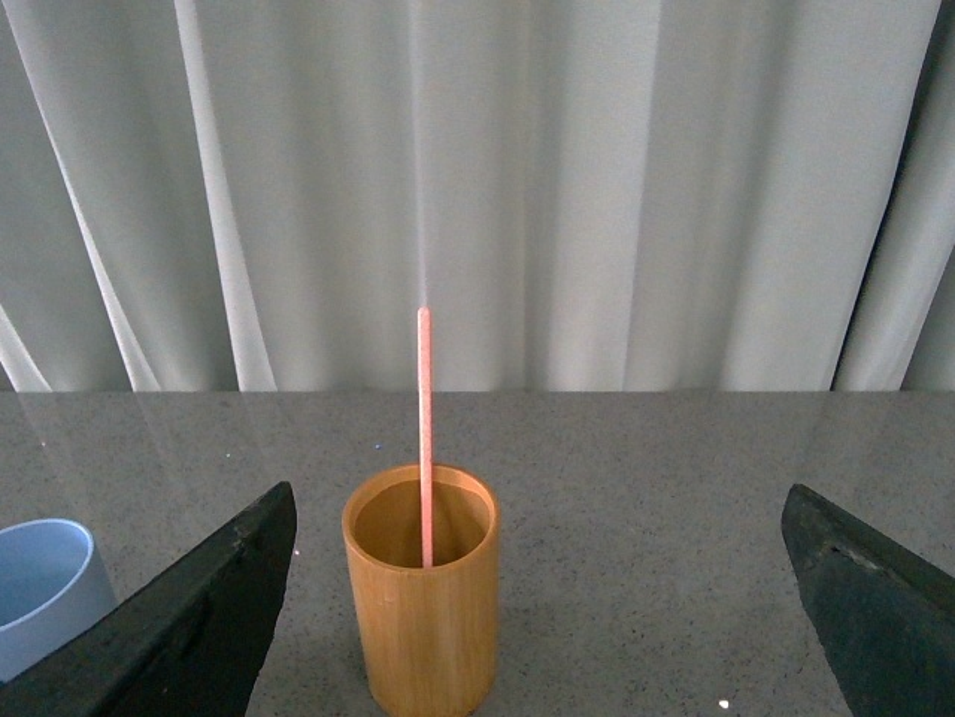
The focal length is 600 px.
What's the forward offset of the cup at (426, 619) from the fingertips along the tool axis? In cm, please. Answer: 11.5 centimeters.
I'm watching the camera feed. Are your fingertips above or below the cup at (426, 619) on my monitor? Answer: Above.
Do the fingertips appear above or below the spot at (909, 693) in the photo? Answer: Above.
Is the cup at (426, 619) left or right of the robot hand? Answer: Left.
